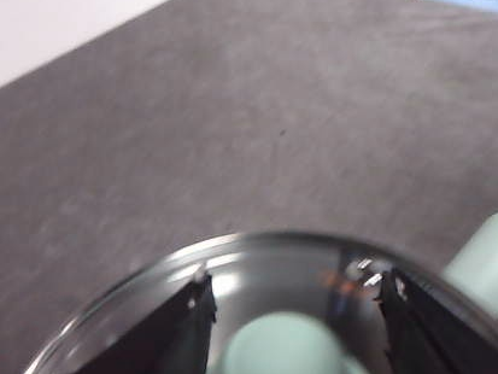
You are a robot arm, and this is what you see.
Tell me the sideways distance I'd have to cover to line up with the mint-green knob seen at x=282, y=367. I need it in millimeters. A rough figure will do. left by 3
